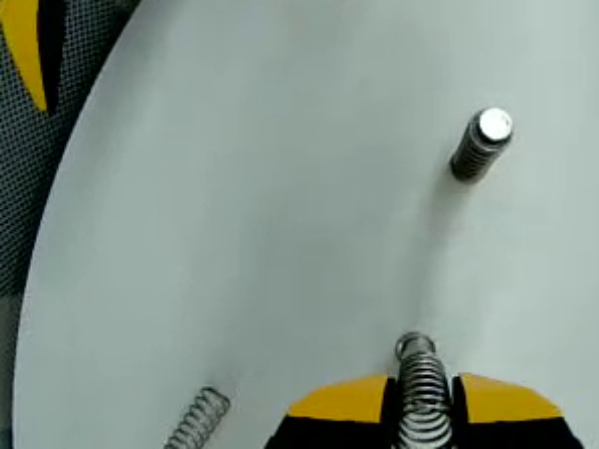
[request] What is the depth separation between the point at (551, 381) and the point at (208, 409), the farther of the two, in cm? Answer in JSON.
[reply] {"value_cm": 2.6}
[request] Would you say the point at (329, 13) is behind the point at (77, 77), depth-wise, from the camera's view? Answer in JSON.
[reply] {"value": false}
[request] dist the point at (384, 208) to the loose spring at (194, 427), in cm? Answer in JSON.
[reply] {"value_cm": 14.0}
[request] Guess how far the point at (249, 252) is from the lens. Report lengths in cm. Answer in JSON.
[reply] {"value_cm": 19.7}
[request] For the log: distance between the point at (551, 381) and the point at (319, 268), in cm? Answer in JSON.
[reply] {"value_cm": 11.9}
[request] what depth is the loose spring at (194, 427) at
Report lengths in cm. Answer in JSON.
[reply] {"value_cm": 18.7}
[request] How far does the camera sit from the point at (384, 208), in cm? Answer in JSON.
[reply] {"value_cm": 18.6}
